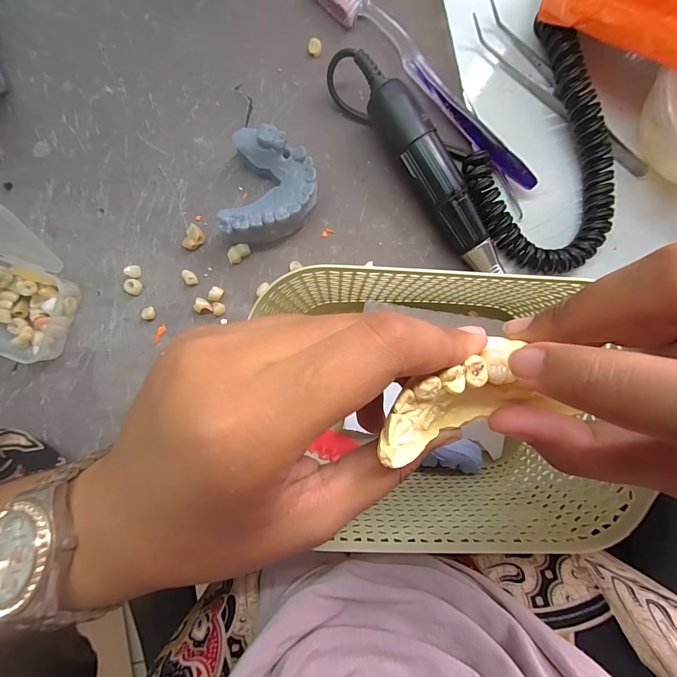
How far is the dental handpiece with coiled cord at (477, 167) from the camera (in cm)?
20.3
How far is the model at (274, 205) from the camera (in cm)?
20.4
